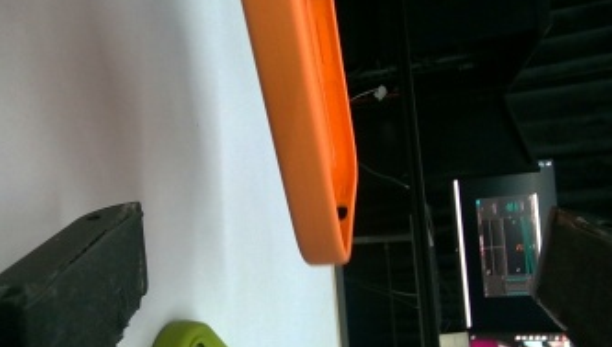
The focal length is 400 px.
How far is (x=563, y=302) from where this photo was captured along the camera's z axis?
0.08m

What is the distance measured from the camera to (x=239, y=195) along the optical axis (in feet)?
0.81

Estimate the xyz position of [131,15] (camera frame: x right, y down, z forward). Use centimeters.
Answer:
(-7.3, -6.6, 16.6)

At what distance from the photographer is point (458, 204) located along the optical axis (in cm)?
134.5

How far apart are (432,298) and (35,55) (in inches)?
42.36

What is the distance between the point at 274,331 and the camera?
275 millimetres

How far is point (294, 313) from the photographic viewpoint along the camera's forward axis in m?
0.32

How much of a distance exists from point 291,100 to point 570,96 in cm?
216.6

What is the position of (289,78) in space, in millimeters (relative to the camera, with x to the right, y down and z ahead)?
(-4, -21, 87)

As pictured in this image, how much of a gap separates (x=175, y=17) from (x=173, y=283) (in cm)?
12.8

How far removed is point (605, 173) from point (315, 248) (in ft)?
7.19

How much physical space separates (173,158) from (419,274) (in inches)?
38.24

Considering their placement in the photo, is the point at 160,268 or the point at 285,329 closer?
the point at 160,268

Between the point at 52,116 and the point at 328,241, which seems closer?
the point at 328,241

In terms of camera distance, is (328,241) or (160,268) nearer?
(328,241)

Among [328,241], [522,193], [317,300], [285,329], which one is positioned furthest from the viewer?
[522,193]

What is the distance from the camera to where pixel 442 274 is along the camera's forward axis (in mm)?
1396

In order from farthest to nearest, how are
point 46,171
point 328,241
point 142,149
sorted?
point 142,149, point 46,171, point 328,241

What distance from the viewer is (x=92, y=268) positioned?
0.07m

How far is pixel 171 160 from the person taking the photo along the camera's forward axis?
182mm

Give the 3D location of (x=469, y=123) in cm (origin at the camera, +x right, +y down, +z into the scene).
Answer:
(56.4, -17.1, 139.2)

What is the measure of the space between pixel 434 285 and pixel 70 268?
110.6 cm

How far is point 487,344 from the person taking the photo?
1286 millimetres
